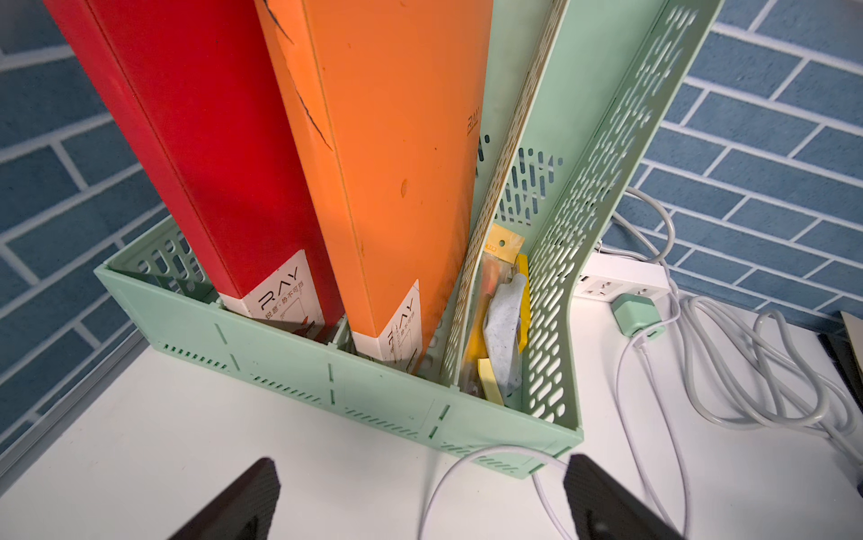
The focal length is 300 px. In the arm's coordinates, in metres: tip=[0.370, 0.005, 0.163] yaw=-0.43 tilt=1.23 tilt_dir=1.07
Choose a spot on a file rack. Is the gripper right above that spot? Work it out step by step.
File rack: pixel (373, 397)
Spot straight below the gripper: (376, 532)
Offset right in the picture ≈ -0.013 m
Offset up in the picture ≈ 0.065 m
Picture right, in the arm's axes = (cos(yaw), sin(yaw)) = (cos(-0.43), sin(-0.43)) = (0.909, -0.417)
Picture up, in the arm's axes = (-sin(yaw), cos(yaw)) = (0.417, 0.909)
Move = offset right × picture right + offset up × picture up = -0.013 × (0.909, -0.417) + 0.065 × (0.417, 0.909) = (0.015, 0.065) m
Target = tip + move = (0.370, 0.005) + (0.015, 0.065) = (0.385, 0.070) m
Distance to move = √(0.015² + 0.065²) = 0.067 m
Lined up (within 0.02 m)? 0.067 ≥ 0.02, so no
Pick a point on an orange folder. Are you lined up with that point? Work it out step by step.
Orange folder: pixel (397, 140)
Spot straight below the gripper: (376, 532)
Offset right in the picture ≈ -0.020 m, after correcting for the viewing angle (in raw pixels, the point is right of the landing spot)
Offset up in the picture ≈ 0.130 m
Picture right, in the arm's axes = (cos(yaw), sin(yaw)) = (cos(-0.43), sin(-0.43)) = (0.909, -0.417)
Picture up, in the arm's axes = (-sin(yaw), cos(yaw)) = (0.417, 0.909)
Move = offset right × picture right + offset up × picture up = -0.020 × (0.909, -0.417) + 0.130 × (0.417, 0.909) = (0.036, 0.127) m
Target = tip + move = (0.370, 0.005) + (0.036, 0.127) = (0.406, 0.132) m
Distance to move = √(0.036² + 0.127²) = 0.132 m
Lined up (within 0.02 m)? 0.132 ≥ 0.02, so no
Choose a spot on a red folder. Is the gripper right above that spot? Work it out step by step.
Red folder: pixel (210, 140)
Spot straight below the gripper: (376, 532)
Offset right in the picture ≈ -0.109 m
Offset up in the picture ≈ 0.122 m
Picture right, in the arm's axes = (cos(yaw), sin(yaw)) = (cos(-0.43), sin(-0.43)) = (0.909, -0.417)
Picture up, in the arm's axes = (-sin(yaw), cos(yaw)) = (0.417, 0.909)
Move = offset right × picture right + offset up × picture up = -0.109 × (0.909, -0.417) + 0.122 × (0.417, 0.909) = (-0.048, 0.156) m
Target = tip + move = (0.370, 0.005) + (-0.048, 0.156) = (0.322, 0.161) m
Distance to move = √((-0.048)² + 0.156²) = 0.163 m
Lined up (within 0.02 m)? 0.163 ≥ 0.02, so no
